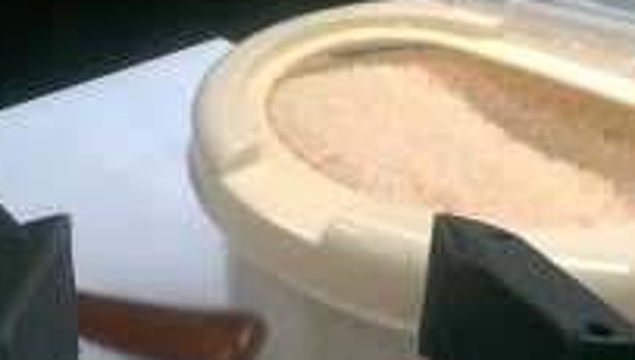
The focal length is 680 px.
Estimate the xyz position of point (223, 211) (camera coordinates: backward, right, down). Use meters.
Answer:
(-0.206, -0.029, 0.010)

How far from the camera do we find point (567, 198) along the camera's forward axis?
9.80 inches

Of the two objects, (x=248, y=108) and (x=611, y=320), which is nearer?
(x=611, y=320)

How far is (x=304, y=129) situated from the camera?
22.8 cm

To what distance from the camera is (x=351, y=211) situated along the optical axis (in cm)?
18.5

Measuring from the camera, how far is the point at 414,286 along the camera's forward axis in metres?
0.18

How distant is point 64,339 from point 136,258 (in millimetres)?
319

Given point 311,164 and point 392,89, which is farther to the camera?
point 392,89

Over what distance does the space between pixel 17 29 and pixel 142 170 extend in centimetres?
86.4

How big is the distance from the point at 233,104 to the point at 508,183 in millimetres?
96

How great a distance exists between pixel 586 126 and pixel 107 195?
0.29 meters

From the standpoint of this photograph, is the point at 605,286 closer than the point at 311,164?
Yes

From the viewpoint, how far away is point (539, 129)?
0.29 m

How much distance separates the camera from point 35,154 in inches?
18.96

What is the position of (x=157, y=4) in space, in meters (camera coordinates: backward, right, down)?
(-1.368, -0.324, -0.355)

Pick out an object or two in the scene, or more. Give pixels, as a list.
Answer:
- spoon (170, 330)

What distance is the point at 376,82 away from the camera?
284 millimetres

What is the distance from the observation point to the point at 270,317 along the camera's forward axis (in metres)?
0.23
